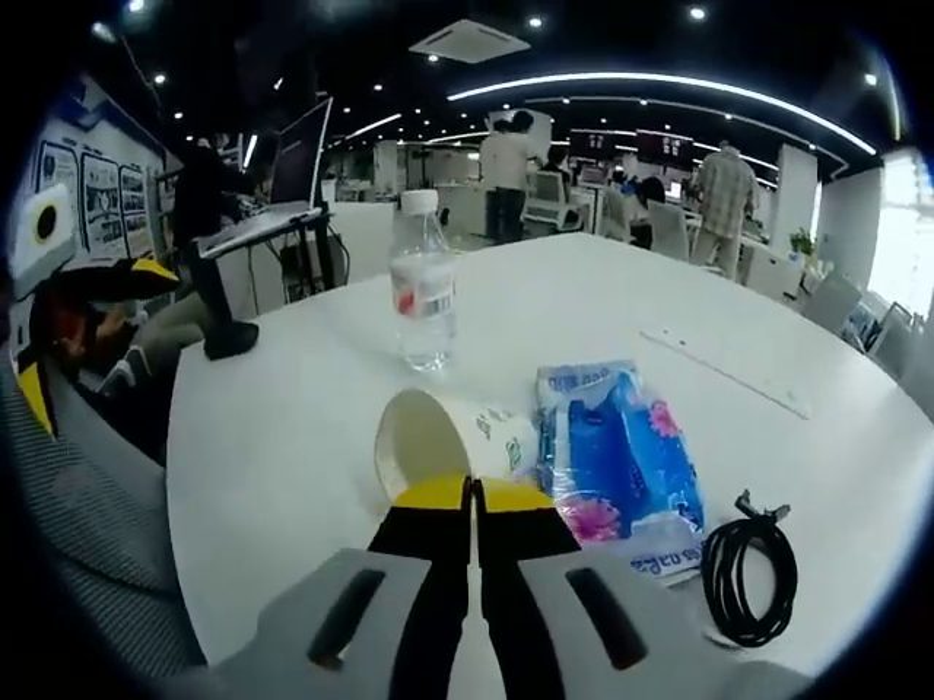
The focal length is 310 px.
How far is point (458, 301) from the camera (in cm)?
46.7
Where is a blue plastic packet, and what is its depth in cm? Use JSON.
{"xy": [618, 474], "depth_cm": 16.2}
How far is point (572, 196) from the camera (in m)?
2.95
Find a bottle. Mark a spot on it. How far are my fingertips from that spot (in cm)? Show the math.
Where the fingertips would meet: at (499, 469), depth: about 12.8 cm
Bottle: at (419, 254), depth: about 25.6 cm
Forward = object depth - fingertip depth = 25.6 - 12.8 = 12.8 cm
Right of the fingertips: about -5.8 cm
Down from the fingertips: about -13.3 cm
Distance = sqrt(forward^2 + right^2 + down^2) = sqrt(12.8^2 + (-5.8)^2 + (-13.3)^2) = 19.3 cm
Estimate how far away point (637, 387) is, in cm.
22.2
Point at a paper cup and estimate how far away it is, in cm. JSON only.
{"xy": [432, 436], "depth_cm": 14.5}
